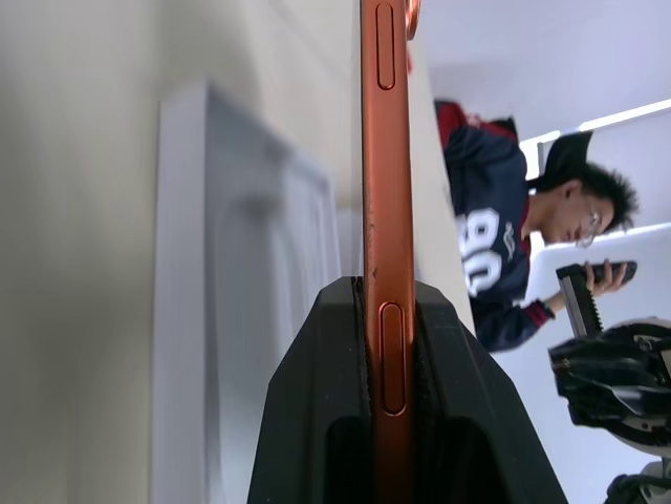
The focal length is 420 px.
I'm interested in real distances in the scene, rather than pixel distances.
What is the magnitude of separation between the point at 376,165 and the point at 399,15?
0.03 metres

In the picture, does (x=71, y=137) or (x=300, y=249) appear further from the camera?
(x=300, y=249)

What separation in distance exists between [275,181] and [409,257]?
16.8 cm

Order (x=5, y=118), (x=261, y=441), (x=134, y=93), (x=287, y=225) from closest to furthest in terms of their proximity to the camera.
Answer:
(x=261, y=441), (x=5, y=118), (x=134, y=93), (x=287, y=225)

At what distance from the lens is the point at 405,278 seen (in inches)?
2.80

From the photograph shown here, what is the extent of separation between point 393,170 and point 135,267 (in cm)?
9.9

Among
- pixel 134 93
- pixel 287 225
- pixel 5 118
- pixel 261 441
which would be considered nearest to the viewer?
pixel 261 441

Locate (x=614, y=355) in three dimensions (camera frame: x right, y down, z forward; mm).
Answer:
(103, 37, 151)

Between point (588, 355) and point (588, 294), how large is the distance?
9.4 cm

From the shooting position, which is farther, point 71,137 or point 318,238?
point 318,238

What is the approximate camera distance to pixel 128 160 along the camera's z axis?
14.3 cm

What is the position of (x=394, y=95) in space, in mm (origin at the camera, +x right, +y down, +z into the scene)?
(11, -30, 77)

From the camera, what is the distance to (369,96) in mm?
77

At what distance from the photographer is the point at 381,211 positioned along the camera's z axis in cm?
7.4

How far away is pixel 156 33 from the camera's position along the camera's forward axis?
0.555ft

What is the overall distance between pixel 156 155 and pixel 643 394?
8.36 inches

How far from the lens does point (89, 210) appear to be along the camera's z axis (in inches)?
4.92

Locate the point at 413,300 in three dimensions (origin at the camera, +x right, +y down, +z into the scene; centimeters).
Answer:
(1.3, 0.8, 7.0)

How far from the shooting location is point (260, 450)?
5.7 cm

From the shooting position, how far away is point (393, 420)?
0.07 m

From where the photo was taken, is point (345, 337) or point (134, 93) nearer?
point (345, 337)

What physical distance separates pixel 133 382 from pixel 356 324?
9.0 cm

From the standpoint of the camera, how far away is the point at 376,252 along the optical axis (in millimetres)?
73
